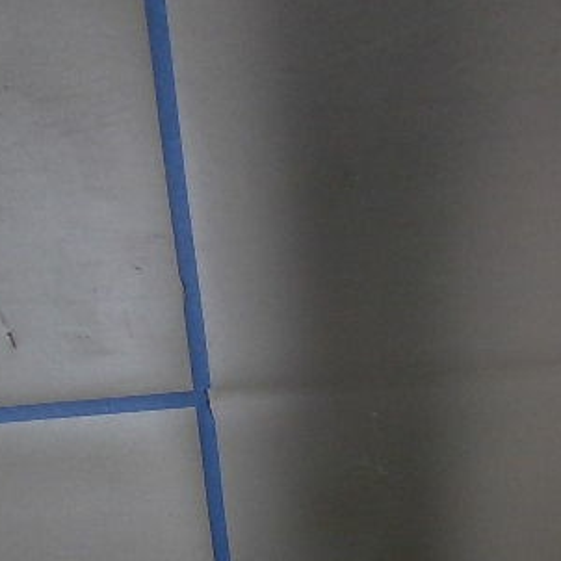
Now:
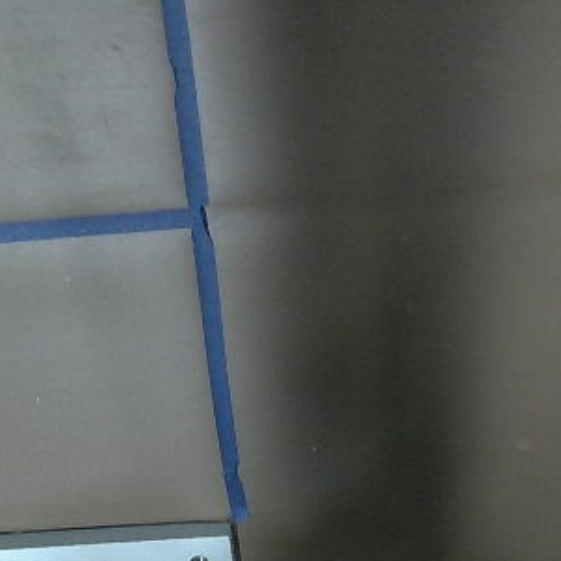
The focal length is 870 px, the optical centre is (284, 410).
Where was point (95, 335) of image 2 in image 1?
[113, 496]
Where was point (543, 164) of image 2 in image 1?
[485, 354]
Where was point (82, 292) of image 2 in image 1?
[103, 460]
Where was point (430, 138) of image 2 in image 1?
[391, 335]
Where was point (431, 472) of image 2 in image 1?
out of view
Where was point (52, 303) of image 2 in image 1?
[78, 469]
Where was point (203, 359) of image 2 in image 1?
[205, 515]
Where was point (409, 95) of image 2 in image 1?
[372, 302]
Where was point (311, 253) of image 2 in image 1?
[296, 426]
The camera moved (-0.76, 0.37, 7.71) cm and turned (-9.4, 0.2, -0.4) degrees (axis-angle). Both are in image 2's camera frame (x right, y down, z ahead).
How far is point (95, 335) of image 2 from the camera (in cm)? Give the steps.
Same point in image 1: (113, 496)
Lens distortion: small
With the camera's turn undone = (113, 496) rotated by (9.4, -0.2, 0.4) degrees = (110, 352)
Disparity in y = 352 - 335 = 17 px
Pixels from centre = 352 - 410 = -58 px
Depth = (focal length * move down - pixels from centre * move ahead) / disparity = (870 * 0.37 - (-58) * 7.71) / 17 = (321.9 - (-447.18)) / 17 = 769.08 / 17 = 45.2 cm
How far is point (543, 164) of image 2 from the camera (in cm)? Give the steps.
Same point in image 1: (485, 354)
Lens distortion: small
With the camera's turn undone = (485, 354) rotated by (9.4, -0.2, 0.4) degrees = (488, 209)
Disparity in x = 488 - 543 = -55 px
Pixels from centre = 488 - 284 = 204 px
Depth = (focal length * move right - pixels from centre * move ahead) / disparity = (870 * (-0.76) - 204 * 7.71) / (-55) = (-661.2 - 1572.84) / (-55) = -2234.04 / (-55) = 40.6 cm
